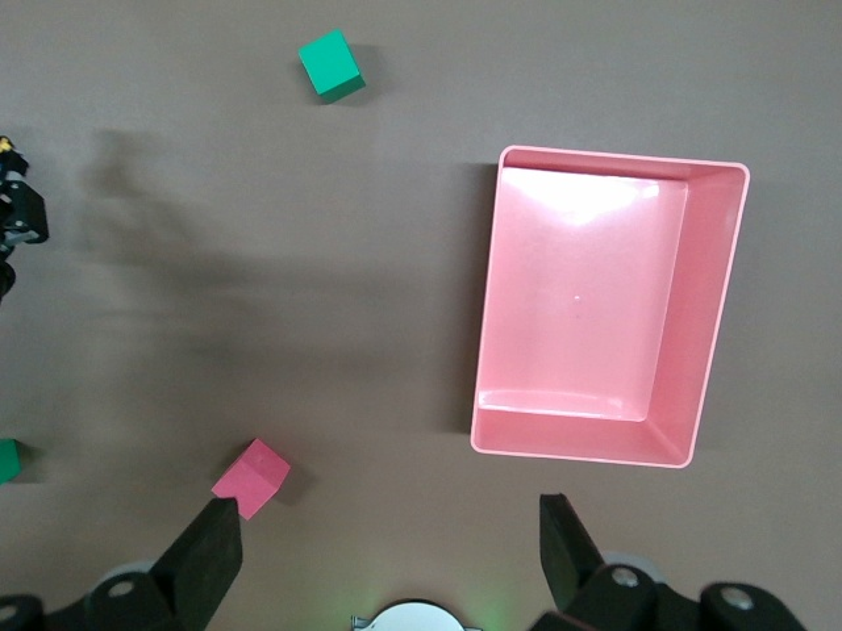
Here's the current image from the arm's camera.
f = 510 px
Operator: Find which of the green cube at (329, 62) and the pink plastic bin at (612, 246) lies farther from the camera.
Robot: pink plastic bin
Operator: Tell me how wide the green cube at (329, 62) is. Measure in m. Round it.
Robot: 0.05
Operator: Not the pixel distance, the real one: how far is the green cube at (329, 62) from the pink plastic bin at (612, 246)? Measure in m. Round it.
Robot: 0.37
